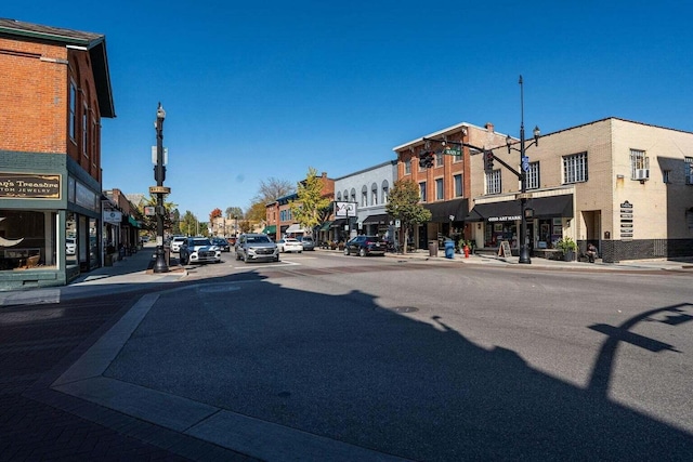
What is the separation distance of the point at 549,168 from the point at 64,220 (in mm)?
25994

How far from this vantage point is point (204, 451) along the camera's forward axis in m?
3.39

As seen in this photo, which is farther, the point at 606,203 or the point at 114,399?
the point at 606,203

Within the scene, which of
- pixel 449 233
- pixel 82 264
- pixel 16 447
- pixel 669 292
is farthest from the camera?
pixel 449 233

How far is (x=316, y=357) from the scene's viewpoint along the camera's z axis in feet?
19.1

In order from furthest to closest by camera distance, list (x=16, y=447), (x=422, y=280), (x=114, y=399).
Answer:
(x=422, y=280) → (x=114, y=399) → (x=16, y=447)

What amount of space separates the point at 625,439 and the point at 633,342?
3.58 meters

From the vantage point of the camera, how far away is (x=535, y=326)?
24.6ft

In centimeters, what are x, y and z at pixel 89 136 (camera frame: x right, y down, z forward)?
(-1202, -440, 1961)

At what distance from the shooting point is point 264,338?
22.9 feet

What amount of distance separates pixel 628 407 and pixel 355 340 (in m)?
3.69

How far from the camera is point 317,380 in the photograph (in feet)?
16.2

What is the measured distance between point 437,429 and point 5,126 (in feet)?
53.0

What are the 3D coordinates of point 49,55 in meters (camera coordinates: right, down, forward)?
(-10.06, -5.94, 14.20)

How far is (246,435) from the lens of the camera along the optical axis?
3.63 m

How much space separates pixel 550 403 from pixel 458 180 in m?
31.8

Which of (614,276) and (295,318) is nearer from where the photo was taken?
(295,318)

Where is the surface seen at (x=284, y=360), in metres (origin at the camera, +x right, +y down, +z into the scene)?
(-0.85, 1.77, 5.71)

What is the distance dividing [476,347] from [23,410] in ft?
18.2

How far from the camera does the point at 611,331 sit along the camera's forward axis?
22.9 ft

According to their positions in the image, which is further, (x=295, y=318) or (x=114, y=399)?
(x=295, y=318)

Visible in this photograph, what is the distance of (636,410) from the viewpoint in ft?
13.1

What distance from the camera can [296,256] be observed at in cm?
3244
